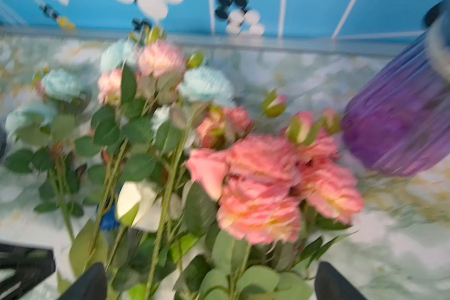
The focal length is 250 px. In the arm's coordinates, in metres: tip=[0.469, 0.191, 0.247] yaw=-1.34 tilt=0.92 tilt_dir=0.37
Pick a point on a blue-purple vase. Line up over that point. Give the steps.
Blue-purple vase: at (410, 117)
Going straight down, the gripper lands at: (234, 267)
Gap right in the image ≈ 0.158 m
Gap up in the image ≈ 0.110 m
Image right, in the arm's axes = (cos(yaw), sin(yaw)) = (cos(-1.34), sin(-1.34)) = (0.229, -0.973)
Image up, in the arm's axes = (-sin(yaw), cos(yaw)) = (0.973, 0.229)
Move = gap right * image right + gap up * image up = 0.158 * (0.229, -0.973) + 0.110 * (0.973, 0.229) = (0.143, -0.129) m
New position = tip + move = (0.469, 0.191) + (0.143, -0.129) = (0.612, 0.062) m
Length of the move = sqrt(0.143^2 + (-0.129)^2) = 0.193 m
Lined up before moving (within 0.02 m)? 0.193 >= 0.02, so no
